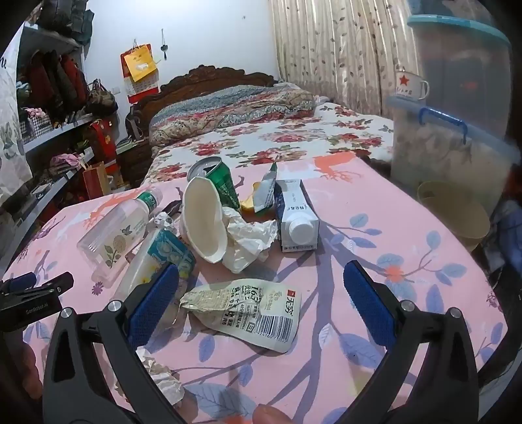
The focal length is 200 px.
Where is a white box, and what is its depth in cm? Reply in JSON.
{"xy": [298, 221], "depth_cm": 21.8}
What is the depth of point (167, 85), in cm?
172.9
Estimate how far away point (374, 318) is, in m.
0.07
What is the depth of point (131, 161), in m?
1.60
